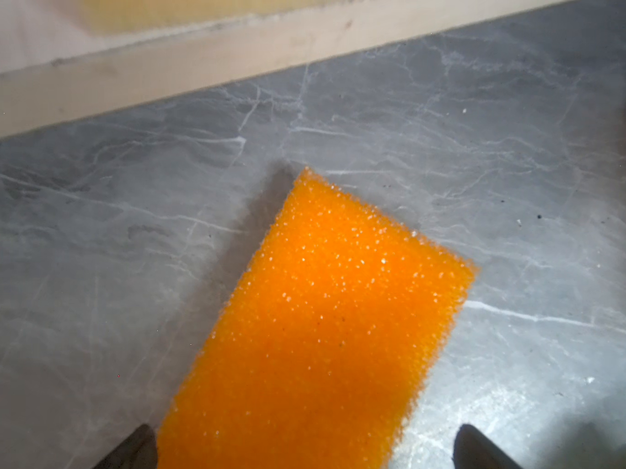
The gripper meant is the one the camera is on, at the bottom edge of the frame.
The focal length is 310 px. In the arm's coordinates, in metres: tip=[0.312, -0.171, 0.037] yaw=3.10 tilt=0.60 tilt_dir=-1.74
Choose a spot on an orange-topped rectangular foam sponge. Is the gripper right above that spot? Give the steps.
Orange-topped rectangular foam sponge: pixel (292, 406)
Spot straight below the gripper: (303, 440)
Offset right in the picture ≈ -0.003 m
Offset up in the picture ≈ 0.010 m
Picture right, in the arm's axes = (cos(yaw), sin(yaw)) = (cos(3.10), sin(3.10)) = (-0.999, 0.042)
Picture up, in the arm's axes = (-sin(yaw), cos(yaw)) = (-0.042, -0.999)
Move = offset right × picture right + offset up × picture up = -0.003 × (-0.999, 0.042) + 0.010 × (-0.042, -0.999) = (0.003, -0.010) m
Goal = tip + move = (0.312, -0.171) + (0.003, -0.010) = (0.315, -0.181) m
Distance to move = √(0.003² + (-0.010)²) = 0.010 m
Lined up (within 0.02 m)? 0.010 < 0.02, so yes
